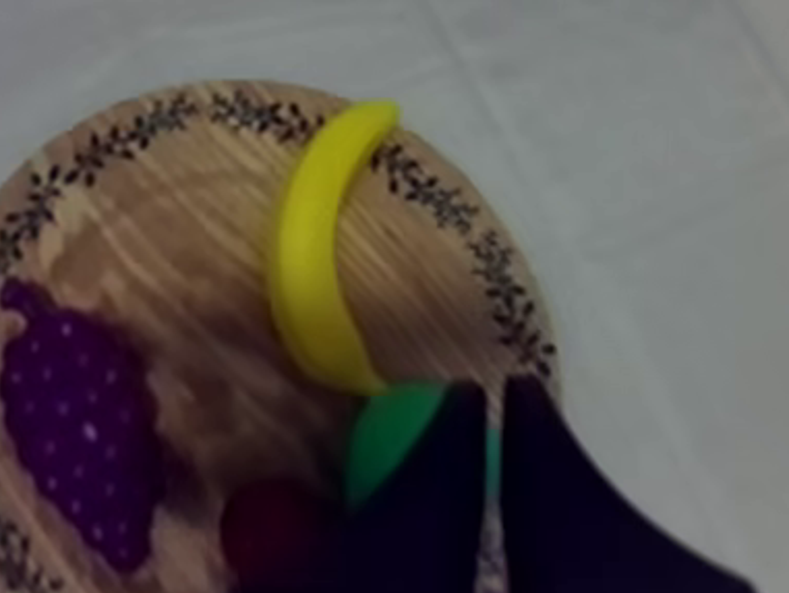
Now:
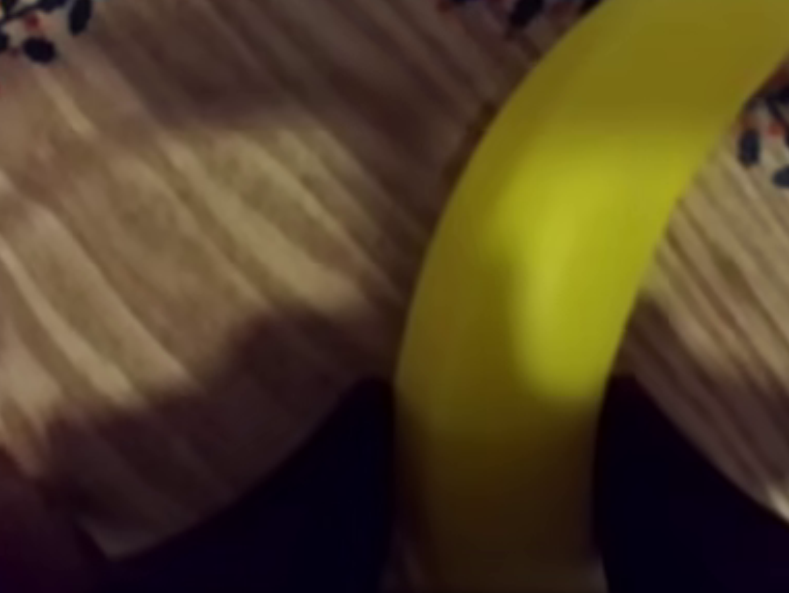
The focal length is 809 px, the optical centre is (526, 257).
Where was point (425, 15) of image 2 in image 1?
[272, 146]
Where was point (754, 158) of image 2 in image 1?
[396, 190]
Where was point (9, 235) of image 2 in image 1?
[111, 225]
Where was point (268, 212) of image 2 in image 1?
[215, 216]
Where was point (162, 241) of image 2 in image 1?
[174, 227]
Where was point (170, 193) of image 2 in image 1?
[178, 209]
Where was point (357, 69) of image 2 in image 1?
[248, 165]
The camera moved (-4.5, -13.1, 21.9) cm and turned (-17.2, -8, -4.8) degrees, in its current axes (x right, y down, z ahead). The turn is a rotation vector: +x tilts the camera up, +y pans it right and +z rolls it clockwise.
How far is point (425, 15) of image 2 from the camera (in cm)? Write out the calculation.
Match in image 1: (272, 146)
Lens distortion: too large to triangulate
Depth ≈ 13.9 cm
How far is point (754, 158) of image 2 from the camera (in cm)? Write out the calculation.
Match in image 1: (396, 190)
Lens distortion: too large to triangulate
Depth ≈ 14.6 cm
